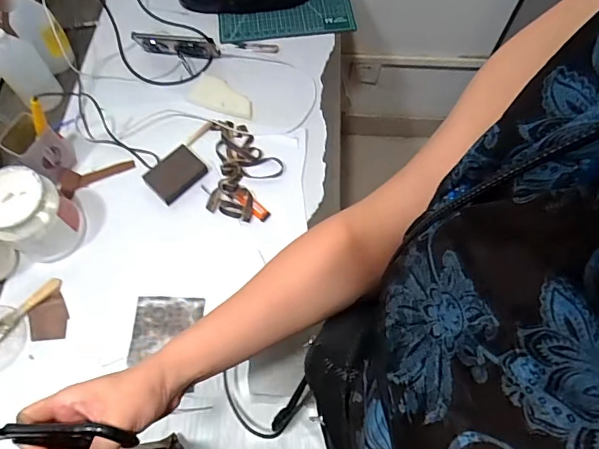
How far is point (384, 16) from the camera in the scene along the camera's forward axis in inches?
47.00

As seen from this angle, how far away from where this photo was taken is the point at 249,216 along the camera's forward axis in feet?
2.509

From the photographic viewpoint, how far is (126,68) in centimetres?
89.8

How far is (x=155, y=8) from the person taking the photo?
0.959m

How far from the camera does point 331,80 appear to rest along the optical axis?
0.899 meters

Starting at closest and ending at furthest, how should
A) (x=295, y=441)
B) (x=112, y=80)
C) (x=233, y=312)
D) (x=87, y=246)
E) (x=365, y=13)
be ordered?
1. (x=233, y=312)
2. (x=295, y=441)
3. (x=87, y=246)
4. (x=112, y=80)
5. (x=365, y=13)

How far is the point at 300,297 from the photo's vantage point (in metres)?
0.417

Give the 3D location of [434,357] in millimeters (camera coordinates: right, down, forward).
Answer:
(72, 71, 250)

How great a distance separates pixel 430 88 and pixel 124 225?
44.42 inches

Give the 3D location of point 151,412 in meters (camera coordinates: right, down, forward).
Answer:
(-0.125, 0.156, 0.374)

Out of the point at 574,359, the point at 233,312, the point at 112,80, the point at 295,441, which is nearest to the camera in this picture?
the point at 574,359

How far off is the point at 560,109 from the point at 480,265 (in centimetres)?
8.3

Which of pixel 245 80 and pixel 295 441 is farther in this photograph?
pixel 245 80

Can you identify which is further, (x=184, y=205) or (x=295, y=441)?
(x=184, y=205)

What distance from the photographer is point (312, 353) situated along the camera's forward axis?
0.483 m

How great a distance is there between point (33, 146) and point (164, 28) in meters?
0.389

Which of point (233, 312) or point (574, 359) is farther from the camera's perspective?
point (233, 312)

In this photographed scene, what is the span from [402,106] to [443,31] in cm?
33.8

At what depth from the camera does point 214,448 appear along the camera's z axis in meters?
0.630

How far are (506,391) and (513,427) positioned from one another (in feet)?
0.050

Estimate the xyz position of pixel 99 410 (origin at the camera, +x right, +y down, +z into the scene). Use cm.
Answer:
(-16.8, 15.4, 36.9)

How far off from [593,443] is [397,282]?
13.3cm

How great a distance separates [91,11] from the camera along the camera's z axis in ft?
3.135
